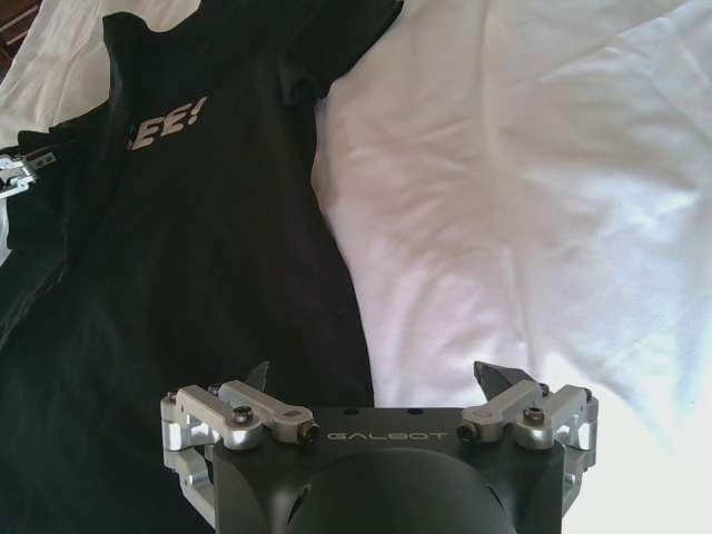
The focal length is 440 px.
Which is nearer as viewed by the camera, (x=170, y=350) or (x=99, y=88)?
(x=170, y=350)

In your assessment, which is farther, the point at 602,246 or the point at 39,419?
the point at 39,419

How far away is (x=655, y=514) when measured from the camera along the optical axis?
0.701ft

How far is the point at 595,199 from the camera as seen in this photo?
27.3 cm

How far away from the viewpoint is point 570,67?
0.31 metres

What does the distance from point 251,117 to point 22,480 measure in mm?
365

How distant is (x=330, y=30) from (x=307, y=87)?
69 millimetres

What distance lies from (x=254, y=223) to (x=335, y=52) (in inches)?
7.28

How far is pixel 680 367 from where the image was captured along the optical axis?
0.23m

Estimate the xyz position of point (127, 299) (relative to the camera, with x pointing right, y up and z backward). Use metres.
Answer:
(-0.192, -0.025, -0.372)

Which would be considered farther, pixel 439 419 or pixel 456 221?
pixel 456 221

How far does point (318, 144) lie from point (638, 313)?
27.3 cm

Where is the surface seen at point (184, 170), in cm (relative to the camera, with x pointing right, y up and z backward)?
(-16.8, 10.0, -43.7)

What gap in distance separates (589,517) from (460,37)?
1.171ft

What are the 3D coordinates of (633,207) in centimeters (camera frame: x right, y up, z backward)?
(17.1, 3.8, -26.2)

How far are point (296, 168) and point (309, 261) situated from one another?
0.306 ft

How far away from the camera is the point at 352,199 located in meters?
0.34

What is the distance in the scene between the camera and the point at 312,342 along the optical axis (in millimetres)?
301

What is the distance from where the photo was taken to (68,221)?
42.4cm

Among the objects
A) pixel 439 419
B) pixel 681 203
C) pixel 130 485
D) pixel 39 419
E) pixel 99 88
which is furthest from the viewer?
pixel 99 88

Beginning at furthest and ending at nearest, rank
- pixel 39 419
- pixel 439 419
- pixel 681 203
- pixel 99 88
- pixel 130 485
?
pixel 99 88
pixel 39 419
pixel 130 485
pixel 681 203
pixel 439 419

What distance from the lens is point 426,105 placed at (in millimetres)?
350

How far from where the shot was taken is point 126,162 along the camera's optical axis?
1.612 feet
